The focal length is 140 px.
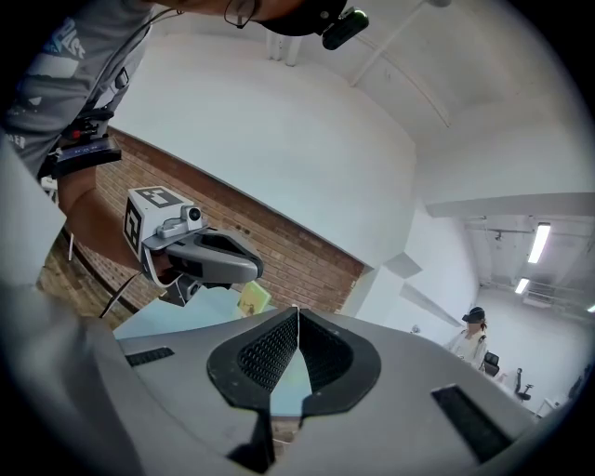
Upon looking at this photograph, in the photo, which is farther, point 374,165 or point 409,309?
point 409,309

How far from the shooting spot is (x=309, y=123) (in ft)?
3.000

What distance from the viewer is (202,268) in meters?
0.137

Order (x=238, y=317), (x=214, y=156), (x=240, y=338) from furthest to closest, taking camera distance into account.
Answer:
(x=214, y=156) > (x=238, y=317) > (x=240, y=338)

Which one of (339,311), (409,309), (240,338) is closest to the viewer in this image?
(240,338)

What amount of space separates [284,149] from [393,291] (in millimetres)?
1525

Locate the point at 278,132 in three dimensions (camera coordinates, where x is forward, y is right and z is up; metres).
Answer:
(0.869, -0.127, 0.770)

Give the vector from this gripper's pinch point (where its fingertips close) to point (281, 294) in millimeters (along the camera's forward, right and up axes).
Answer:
(986, -114, -399)

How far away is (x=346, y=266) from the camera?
121.2 cm

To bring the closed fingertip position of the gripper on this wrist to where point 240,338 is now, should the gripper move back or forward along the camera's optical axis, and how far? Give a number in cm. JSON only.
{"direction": "back", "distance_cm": 4.3}

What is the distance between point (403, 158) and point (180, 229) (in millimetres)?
1838

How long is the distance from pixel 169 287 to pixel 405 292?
80.04 inches

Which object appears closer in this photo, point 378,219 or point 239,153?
point 239,153

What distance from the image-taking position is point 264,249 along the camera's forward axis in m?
1.043

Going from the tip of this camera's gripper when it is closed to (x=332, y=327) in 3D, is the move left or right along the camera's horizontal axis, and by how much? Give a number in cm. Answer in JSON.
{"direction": "right", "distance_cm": 3.0}

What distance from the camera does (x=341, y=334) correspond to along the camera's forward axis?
2.76 inches

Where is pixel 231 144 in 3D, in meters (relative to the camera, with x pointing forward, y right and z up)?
(0.806, -0.446, 0.647)

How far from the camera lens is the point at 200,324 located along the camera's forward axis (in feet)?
1.630

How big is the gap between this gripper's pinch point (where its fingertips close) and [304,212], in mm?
878

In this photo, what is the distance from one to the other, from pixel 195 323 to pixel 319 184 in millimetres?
1086

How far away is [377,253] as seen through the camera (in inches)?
44.10

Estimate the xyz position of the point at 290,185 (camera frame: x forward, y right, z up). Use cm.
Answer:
(91.6, -3.8, 36.2)

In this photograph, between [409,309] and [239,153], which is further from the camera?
[409,309]

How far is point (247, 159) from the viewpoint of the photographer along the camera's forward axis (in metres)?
0.841

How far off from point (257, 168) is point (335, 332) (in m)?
0.986

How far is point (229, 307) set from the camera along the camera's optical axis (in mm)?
747

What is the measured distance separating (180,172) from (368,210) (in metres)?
1.537
